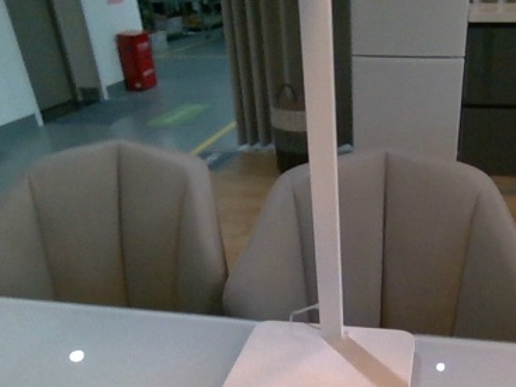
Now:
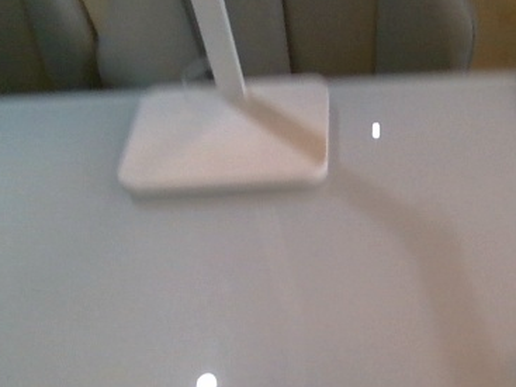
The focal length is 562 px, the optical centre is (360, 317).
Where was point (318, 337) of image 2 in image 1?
out of view
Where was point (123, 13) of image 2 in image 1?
[254, 260]
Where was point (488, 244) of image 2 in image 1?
out of view
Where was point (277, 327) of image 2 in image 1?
out of view
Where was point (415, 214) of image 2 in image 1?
out of view
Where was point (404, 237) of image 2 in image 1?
out of view
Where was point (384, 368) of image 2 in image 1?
out of view
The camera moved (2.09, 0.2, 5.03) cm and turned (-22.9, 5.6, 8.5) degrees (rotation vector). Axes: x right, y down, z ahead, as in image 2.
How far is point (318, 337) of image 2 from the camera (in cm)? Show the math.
In image 1: out of view, so can't triangulate
Depth ~ 50.5 cm
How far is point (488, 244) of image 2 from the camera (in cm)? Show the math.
In image 1: out of view, so can't triangulate
Depth ~ 56.1 cm
